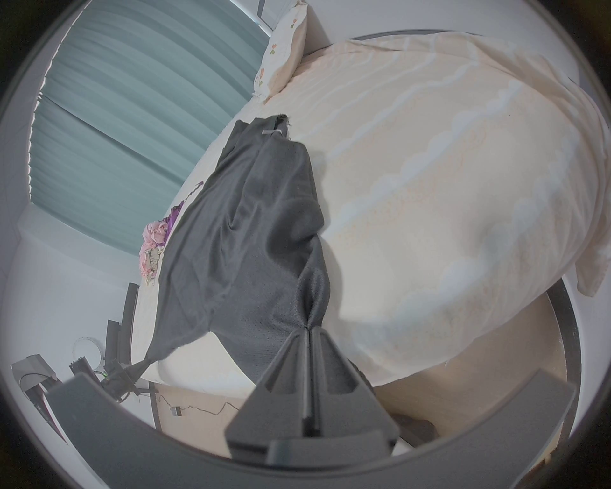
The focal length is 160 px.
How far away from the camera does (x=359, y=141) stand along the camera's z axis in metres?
0.140

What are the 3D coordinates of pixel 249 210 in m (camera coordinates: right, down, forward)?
(-0.064, -0.039, 0.185)

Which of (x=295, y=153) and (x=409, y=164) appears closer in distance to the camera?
(x=409, y=164)

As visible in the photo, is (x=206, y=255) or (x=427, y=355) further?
(x=206, y=255)

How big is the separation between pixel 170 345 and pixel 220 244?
0.805ft

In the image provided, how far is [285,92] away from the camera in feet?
1.343

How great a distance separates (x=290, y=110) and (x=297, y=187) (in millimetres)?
288

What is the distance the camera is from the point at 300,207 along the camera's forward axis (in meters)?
0.121

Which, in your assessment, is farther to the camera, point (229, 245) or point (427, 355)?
point (229, 245)

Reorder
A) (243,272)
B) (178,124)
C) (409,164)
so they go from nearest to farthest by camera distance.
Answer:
(409,164), (243,272), (178,124)

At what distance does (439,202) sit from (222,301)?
0.207 m

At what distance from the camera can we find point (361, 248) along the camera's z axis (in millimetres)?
103

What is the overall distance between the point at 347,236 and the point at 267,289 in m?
0.072

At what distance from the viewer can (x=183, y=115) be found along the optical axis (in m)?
1.000

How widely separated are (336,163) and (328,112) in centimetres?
12.6

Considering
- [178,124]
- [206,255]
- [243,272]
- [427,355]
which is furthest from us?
[178,124]

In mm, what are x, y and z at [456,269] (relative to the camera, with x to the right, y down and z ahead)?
(80, 13, 67)

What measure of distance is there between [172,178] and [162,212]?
0.491m

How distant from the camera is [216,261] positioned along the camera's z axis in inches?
8.07

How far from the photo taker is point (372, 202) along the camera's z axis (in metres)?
0.110

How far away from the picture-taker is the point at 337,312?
0.318 ft

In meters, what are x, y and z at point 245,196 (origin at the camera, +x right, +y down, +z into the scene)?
(-0.071, -0.058, 0.188)

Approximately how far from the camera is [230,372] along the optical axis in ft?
0.460
